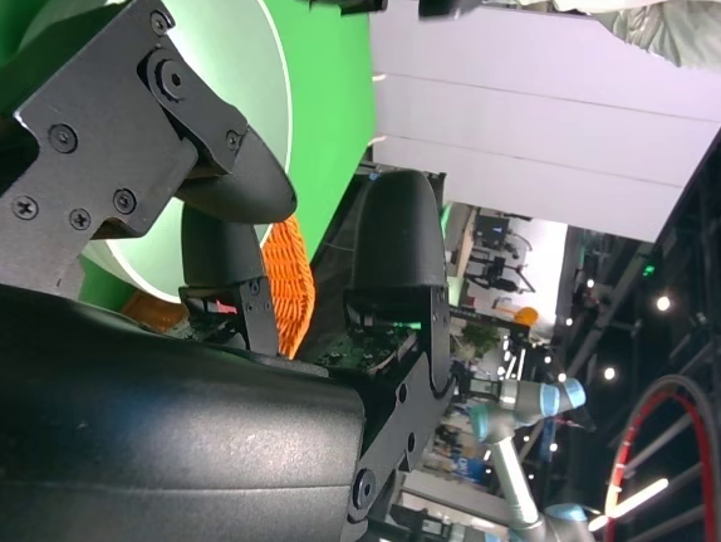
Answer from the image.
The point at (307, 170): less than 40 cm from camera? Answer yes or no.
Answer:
no
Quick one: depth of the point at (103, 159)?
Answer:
roughly 9.9 cm
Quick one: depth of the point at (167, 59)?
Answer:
roughly 11.4 cm
